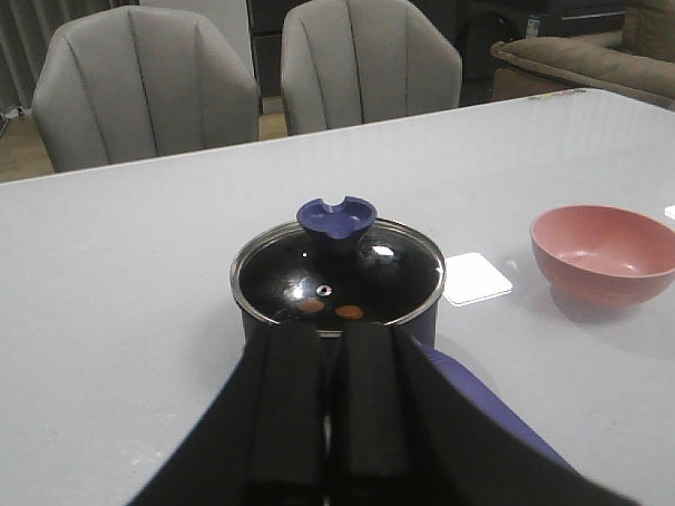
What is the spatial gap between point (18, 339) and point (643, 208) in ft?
2.331

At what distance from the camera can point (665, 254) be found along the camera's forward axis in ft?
1.718

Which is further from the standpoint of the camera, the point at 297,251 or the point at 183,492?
the point at 297,251

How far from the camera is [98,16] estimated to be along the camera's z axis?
1198 mm

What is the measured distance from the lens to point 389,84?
1400 millimetres

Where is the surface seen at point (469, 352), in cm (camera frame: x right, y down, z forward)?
(11.4, 8.6, 47.7)

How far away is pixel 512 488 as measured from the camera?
6.5 centimetres

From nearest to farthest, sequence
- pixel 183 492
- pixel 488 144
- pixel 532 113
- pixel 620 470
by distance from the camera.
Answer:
pixel 183 492 < pixel 620 470 < pixel 488 144 < pixel 532 113

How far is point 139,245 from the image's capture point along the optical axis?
25.68 inches

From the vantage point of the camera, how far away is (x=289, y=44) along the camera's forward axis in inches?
49.95

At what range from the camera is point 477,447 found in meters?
0.073

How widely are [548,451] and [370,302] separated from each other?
153 millimetres

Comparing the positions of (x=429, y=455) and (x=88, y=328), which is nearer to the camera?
(x=429, y=455)

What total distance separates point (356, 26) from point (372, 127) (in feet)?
1.685

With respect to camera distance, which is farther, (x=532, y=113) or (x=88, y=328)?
(x=532, y=113)

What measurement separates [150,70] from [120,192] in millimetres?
583

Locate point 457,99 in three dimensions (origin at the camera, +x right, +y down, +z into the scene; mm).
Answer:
(305, -391, 1384)

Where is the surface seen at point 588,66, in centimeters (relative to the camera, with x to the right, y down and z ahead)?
(72.9, -54.2, 158.5)

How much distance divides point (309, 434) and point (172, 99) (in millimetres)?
1305

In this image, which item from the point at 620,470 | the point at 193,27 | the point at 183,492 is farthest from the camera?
the point at 193,27

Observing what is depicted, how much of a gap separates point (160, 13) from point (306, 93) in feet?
1.231

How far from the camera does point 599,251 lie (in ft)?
1.824

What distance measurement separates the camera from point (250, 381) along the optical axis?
0.294 ft
